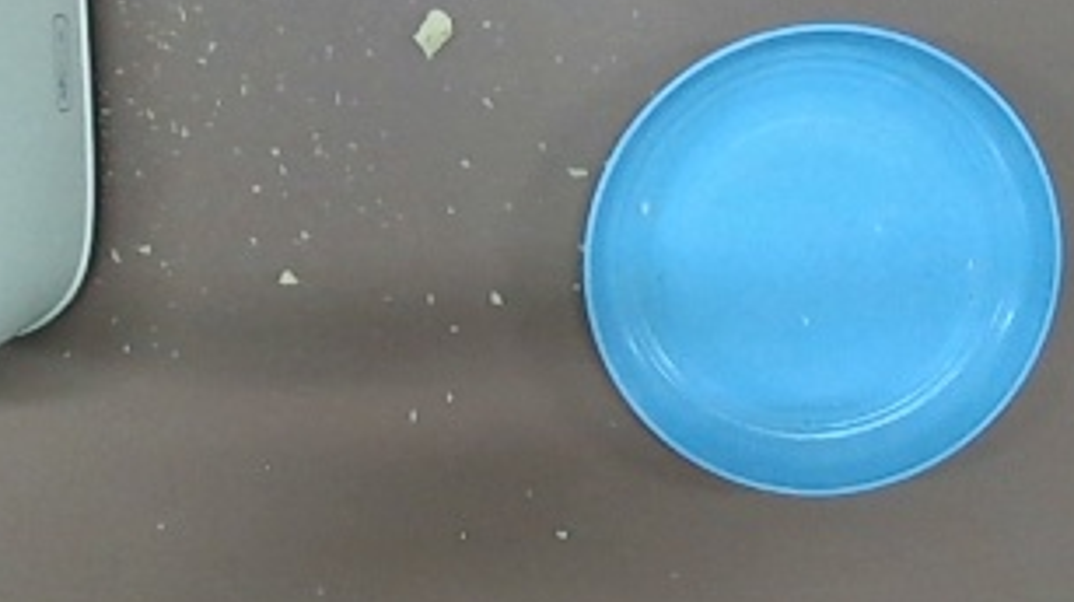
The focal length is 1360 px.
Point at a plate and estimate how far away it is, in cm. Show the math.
Location: (823, 236)
Opposite edges: (585, 260), (1058, 260)
Apparent span = 1058 - 585 = 473 px
Physical span ~ 19.8 cm
Depth = focal length * physical span / apparent span = 1360 * 19.8 / 473 = 56.9 cm
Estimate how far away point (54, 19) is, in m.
0.517
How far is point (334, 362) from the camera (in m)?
0.585
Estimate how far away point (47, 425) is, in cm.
58.5
